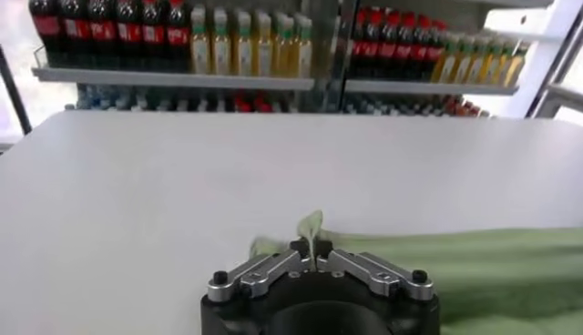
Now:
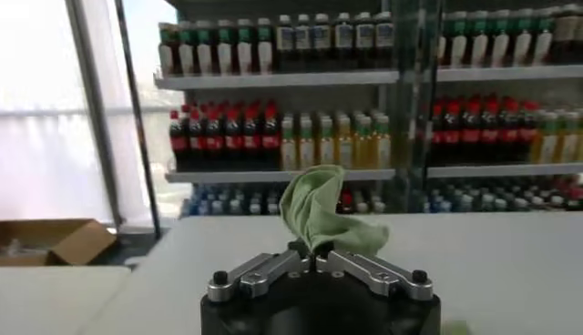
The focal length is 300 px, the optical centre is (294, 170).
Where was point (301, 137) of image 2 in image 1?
[214, 35]
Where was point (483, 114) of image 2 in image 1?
[400, 29]
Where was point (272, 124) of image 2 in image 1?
[179, 14]
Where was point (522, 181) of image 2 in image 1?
[422, 100]
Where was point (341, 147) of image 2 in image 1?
[260, 51]
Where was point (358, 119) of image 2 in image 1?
[280, 20]
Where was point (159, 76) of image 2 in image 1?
out of view
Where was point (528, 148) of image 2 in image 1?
[432, 68]
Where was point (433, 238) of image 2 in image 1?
[354, 134]
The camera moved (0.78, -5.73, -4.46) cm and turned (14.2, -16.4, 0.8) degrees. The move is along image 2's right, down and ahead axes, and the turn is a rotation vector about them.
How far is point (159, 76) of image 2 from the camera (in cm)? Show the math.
In image 1: out of view, so can't triangulate
Estimated depth ≈ 99.7 cm
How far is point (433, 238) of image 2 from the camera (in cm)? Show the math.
In image 1: (354, 134)
Lens distortion: small
Without the rotation = (354, 134) rotated by (-14.2, 16.4, -0.8) degrees = (452, 208)
Disparity in y = 208 - 238 = -30 px
Pixels from centre = 208 - 170 = 38 px
Depth = (focal length × move down - pixels from centre × move ahead) / disparity = (300 × (-5.73) - 38 × (-4.46)) / (-30) = (-1719 - (-169.48)) / (-30) = -1549.52 / (-30) = 51.7 cm
